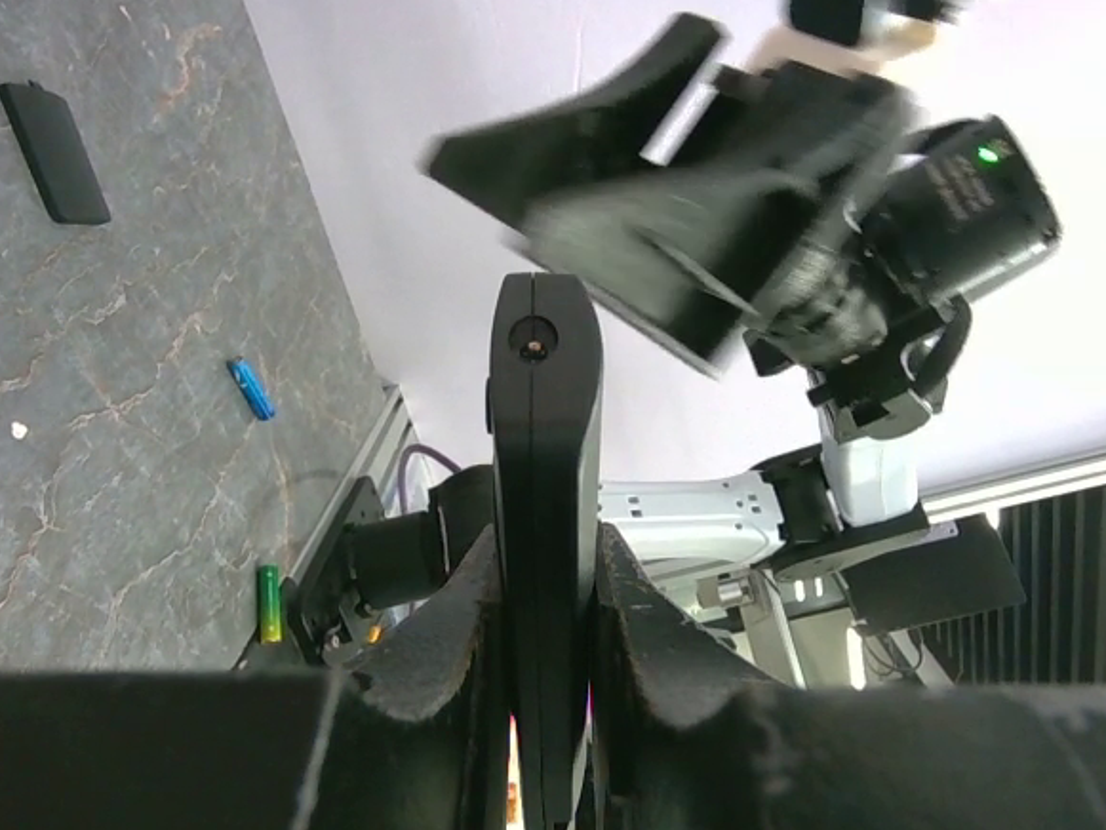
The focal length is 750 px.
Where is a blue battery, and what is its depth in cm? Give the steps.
Location: (244, 375)
Opposite edges: (235, 359), (269, 418)
Apparent span = sqrt((269 - 235)^2 + (418 - 359)^2) = 68 px
Real span: about 4.2 cm
Distance = focal length * real span / apparent span = 750 * 4.2 / 68 = 46.3 cm
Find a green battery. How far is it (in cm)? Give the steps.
Location: (267, 575)
Opposite edges: (268, 566), (272, 642)
Apparent span = sqrt((272 - 268)^2 + (642 - 566)^2) = 76 px
Real span: about 4.3 cm
Distance = focal length * real span / apparent span = 750 * 4.3 / 76 = 42.4 cm
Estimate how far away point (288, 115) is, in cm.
67.5
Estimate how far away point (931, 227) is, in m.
0.29
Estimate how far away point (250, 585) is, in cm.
40.7
